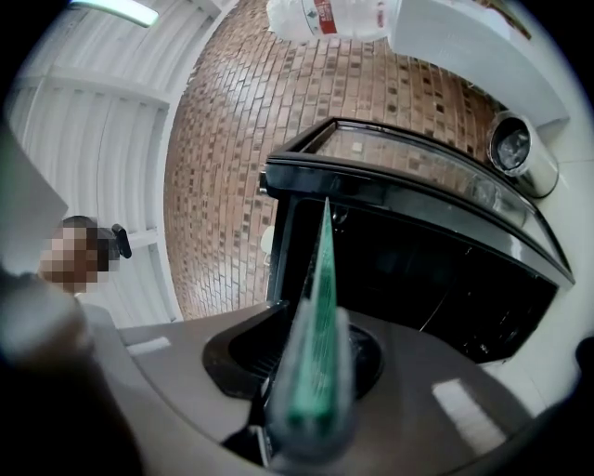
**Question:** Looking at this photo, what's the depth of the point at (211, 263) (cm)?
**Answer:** About 90.5 centimeters

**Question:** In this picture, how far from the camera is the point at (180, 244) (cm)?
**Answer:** About 100.5 centimeters

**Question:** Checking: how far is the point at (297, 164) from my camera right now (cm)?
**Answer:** About 14.9 centimeters

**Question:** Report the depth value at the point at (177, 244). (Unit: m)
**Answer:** About 1.019 meters

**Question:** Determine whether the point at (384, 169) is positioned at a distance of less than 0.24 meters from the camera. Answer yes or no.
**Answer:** Yes

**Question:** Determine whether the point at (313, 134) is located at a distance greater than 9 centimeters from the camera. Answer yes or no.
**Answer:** Yes

